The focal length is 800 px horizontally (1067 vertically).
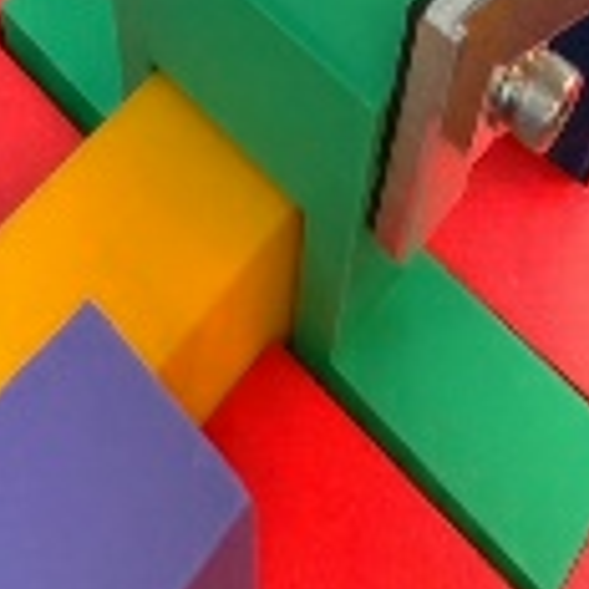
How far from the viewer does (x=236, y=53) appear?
134 mm

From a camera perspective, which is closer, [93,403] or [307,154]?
[93,403]

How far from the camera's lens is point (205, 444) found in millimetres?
95

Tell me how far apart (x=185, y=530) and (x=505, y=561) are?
7.7 centimetres

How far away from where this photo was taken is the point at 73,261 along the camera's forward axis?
0.14 m

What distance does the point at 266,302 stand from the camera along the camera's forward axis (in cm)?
15.3

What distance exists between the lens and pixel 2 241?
138mm

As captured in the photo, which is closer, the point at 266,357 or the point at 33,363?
the point at 33,363

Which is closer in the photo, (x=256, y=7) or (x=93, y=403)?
(x=93, y=403)

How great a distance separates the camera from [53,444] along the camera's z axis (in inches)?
3.72

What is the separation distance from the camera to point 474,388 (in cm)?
16.3

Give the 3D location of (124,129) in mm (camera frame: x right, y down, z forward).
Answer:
(-33, -24, 150)

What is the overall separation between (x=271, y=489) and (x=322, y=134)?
53 mm

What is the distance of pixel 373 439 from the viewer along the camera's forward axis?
0.17 meters

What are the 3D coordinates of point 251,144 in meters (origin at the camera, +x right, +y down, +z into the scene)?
(-0.008, -0.021, 0.145)

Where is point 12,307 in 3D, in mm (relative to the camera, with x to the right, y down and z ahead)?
(-48, 2, 132)

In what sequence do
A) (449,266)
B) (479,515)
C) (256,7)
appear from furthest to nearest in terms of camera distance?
(449,266) > (479,515) > (256,7)

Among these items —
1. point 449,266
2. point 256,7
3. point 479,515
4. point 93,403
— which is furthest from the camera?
point 449,266

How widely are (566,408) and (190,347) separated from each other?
0.247 feet

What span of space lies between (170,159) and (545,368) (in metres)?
0.08

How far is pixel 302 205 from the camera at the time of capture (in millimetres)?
143

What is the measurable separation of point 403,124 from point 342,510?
0.06 m
